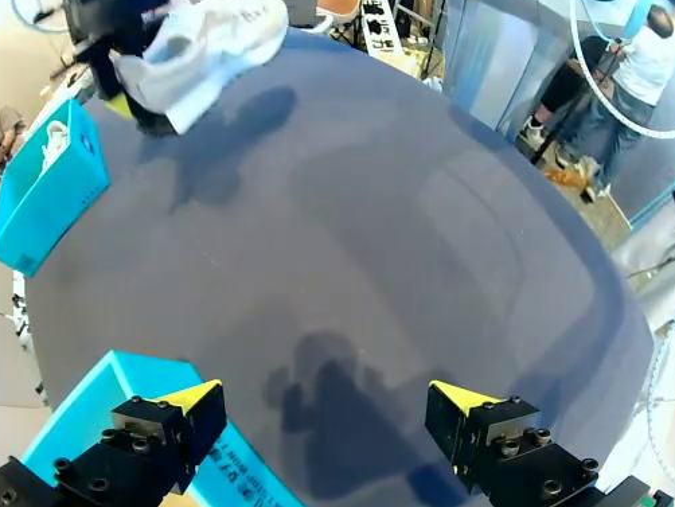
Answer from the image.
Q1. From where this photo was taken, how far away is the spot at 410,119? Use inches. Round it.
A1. 18 in

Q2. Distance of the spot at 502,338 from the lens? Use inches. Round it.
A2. 12 in

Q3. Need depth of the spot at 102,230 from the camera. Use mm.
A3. 382 mm

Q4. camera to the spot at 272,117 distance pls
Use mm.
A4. 469 mm

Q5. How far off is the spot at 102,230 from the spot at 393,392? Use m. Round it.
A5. 0.53 m

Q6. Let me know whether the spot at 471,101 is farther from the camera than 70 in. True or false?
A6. false

